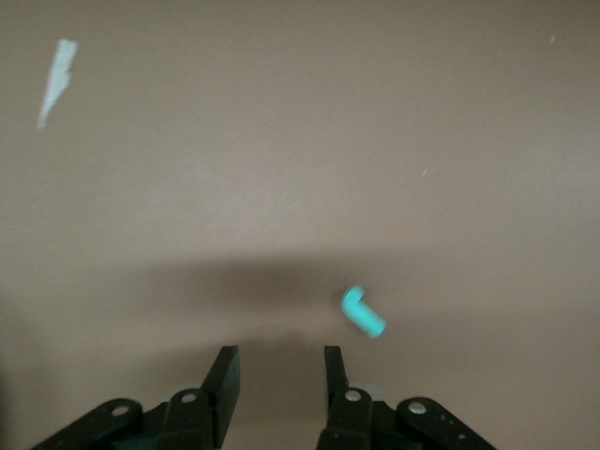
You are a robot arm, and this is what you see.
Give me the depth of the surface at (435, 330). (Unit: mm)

About 235 millimetres

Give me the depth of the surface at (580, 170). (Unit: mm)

About 248 millimetres

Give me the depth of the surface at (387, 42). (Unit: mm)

About 233 millimetres

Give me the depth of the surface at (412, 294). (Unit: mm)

About 234 millimetres

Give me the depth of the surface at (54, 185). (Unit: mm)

About 209 millimetres

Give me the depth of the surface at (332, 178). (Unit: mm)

About 228 millimetres

